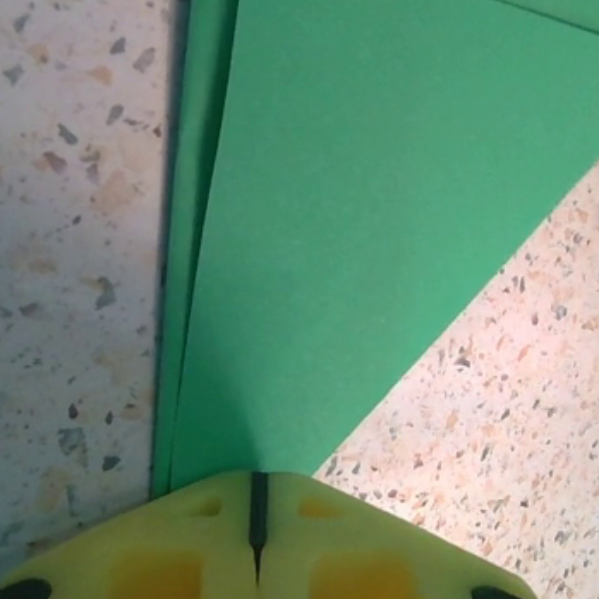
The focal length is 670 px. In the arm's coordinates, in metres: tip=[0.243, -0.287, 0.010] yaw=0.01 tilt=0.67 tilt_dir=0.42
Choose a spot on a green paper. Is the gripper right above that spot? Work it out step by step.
Green paper: pixel (412, 117)
Where the gripper would land: (247, 499)
Error right in the image ≈ 0.027 m
Error up in the image ≈ 0.053 m
Image right, in the arm's axes = (cos(yaw), sin(yaw)) = (cos(0.01), sin(0.01)) = (1.000, 0.010)
Image up, in the arm's axes = (-sin(yaw), cos(yaw)) = (-0.010, 1.000)
Move = error right · image right + error up · image up = 0.027 · (1.000, 0.010) + 0.053 · (-0.010, 1.000) = (0.026, 0.053) m
New position = tip + move = (0.243, -0.287) + (0.026, 0.053) = (0.269, -0.234) m
Distance to move = √(0.026² + 0.053²) = 0.059 m
Lined up (within 0.02 m)? 0.059 ≥ 0.02, so no
